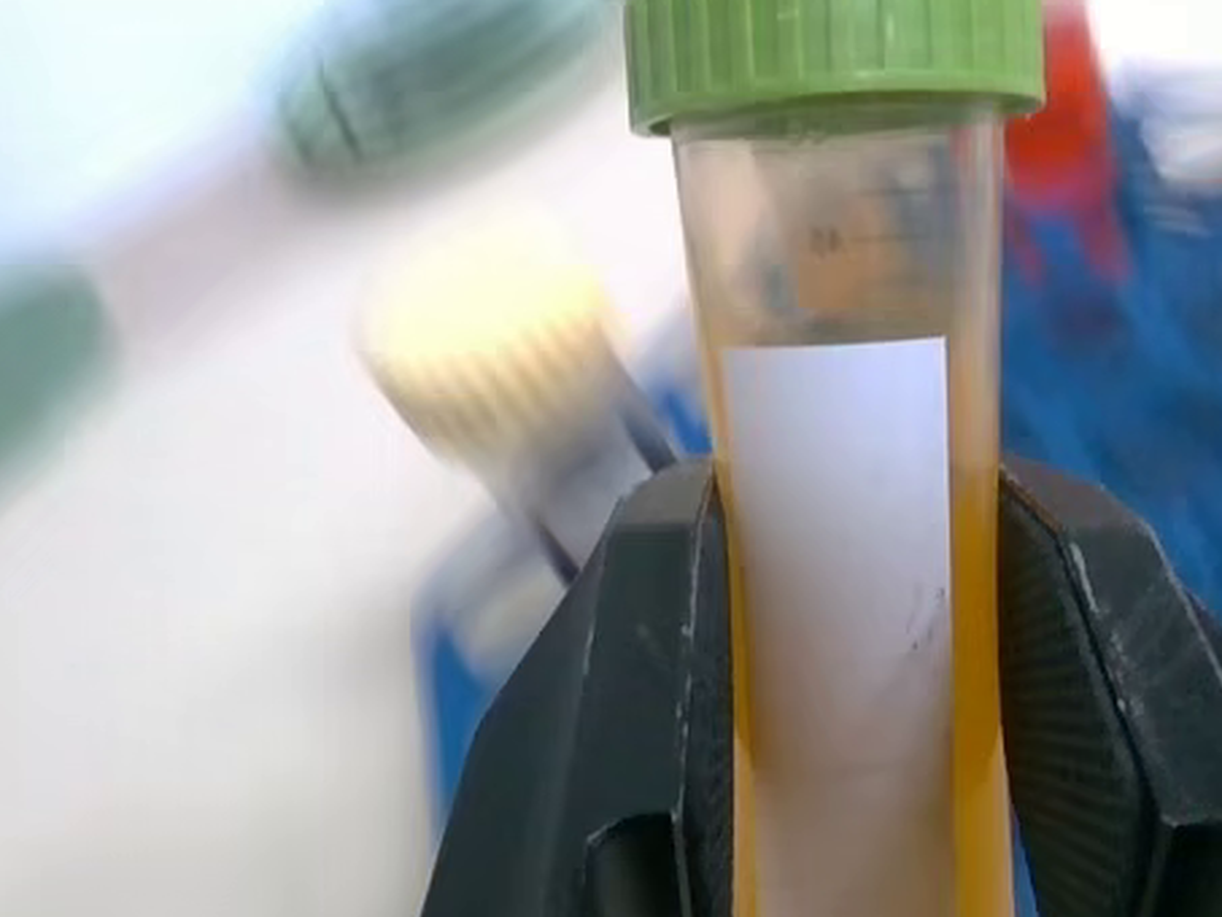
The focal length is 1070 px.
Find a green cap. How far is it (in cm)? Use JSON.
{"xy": [848, 9], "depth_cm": 7.2}
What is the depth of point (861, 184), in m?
0.077
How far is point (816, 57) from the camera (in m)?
0.073
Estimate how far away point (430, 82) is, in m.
0.523
